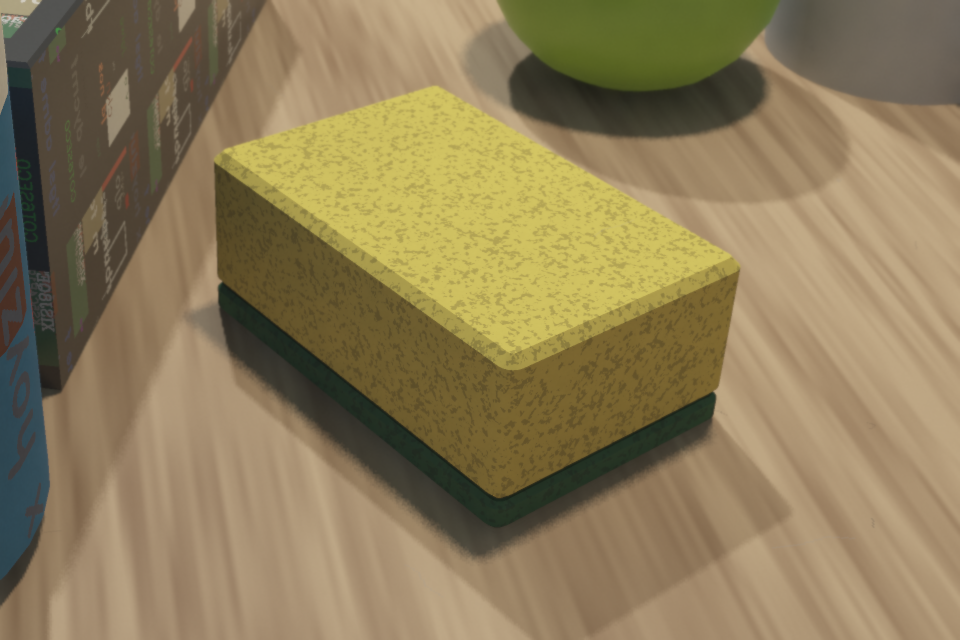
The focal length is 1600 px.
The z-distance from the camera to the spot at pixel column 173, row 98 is 37 cm.
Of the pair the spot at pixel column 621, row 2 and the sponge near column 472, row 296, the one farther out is the spot at pixel column 621, row 2.
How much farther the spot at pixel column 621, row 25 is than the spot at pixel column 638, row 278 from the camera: 11 cm.
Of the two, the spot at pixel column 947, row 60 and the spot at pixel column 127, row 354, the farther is the spot at pixel column 947, row 60.
